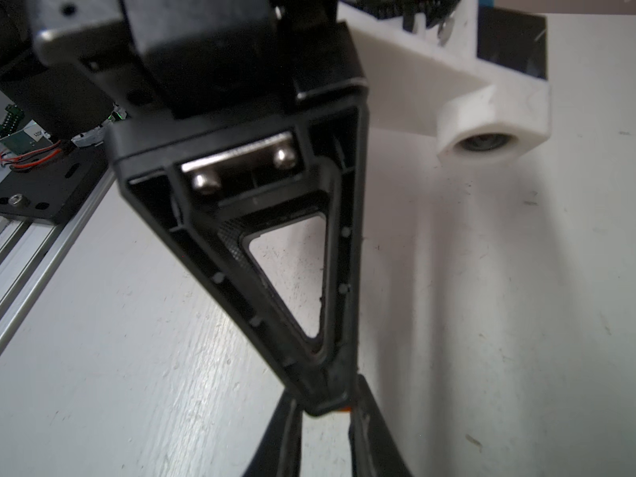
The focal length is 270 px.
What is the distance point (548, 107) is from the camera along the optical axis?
0.090 metres

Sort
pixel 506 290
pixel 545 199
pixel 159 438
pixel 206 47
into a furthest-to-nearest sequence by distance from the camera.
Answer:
1. pixel 545 199
2. pixel 506 290
3. pixel 159 438
4. pixel 206 47

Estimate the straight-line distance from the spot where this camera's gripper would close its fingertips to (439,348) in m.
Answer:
0.093

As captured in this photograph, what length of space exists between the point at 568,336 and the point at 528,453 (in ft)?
0.221

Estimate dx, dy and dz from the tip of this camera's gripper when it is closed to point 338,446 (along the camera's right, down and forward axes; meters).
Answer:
(0.008, 0.051, 0.044)

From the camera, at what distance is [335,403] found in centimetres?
7.6

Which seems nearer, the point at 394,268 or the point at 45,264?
the point at 394,268

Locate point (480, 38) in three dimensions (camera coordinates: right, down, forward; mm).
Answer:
(53, -61, 86)

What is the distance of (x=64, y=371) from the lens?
168 millimetres

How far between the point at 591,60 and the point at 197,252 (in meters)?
0.419

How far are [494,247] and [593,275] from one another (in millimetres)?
61

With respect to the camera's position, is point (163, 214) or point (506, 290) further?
point (506, 290)

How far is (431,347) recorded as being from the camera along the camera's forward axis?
15.8 centimetres

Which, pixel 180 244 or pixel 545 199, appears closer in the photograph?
pixel 180 244

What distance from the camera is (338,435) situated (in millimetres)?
142

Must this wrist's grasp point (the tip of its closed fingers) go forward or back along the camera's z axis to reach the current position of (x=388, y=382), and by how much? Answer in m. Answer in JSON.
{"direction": "forward", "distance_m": 0.055}

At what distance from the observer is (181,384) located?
0.159 m

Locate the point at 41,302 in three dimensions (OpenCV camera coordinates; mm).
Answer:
(-190, 41, 191)

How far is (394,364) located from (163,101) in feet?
0.514

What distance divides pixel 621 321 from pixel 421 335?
0.120 metres

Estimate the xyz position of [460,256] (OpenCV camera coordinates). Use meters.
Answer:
(0.098, 0.011, 0.182)

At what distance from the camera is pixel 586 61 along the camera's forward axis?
271 mm

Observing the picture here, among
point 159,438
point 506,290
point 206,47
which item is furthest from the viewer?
point 506,290

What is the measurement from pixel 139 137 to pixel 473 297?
0.185 m

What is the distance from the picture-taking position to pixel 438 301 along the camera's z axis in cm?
17.0

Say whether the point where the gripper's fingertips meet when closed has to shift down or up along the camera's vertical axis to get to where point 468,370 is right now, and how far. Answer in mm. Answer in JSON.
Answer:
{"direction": "down", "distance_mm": 20}

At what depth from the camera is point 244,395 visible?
154 mm
